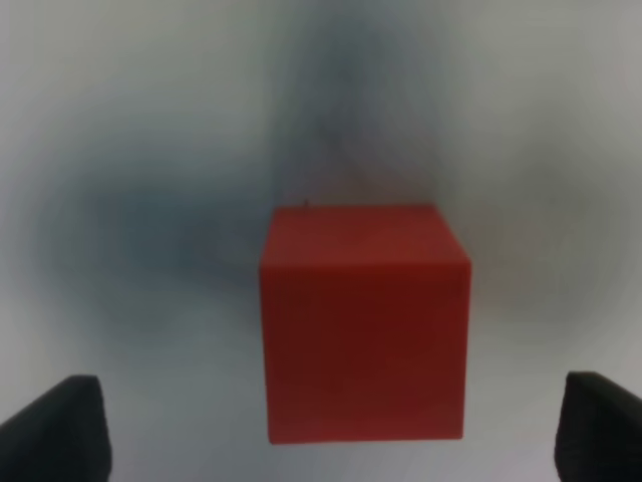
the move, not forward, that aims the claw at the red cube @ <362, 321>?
Right 0.005 meters, up 0.006 meters
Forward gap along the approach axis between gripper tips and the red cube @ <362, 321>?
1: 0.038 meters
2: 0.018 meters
2: 0.018 meters
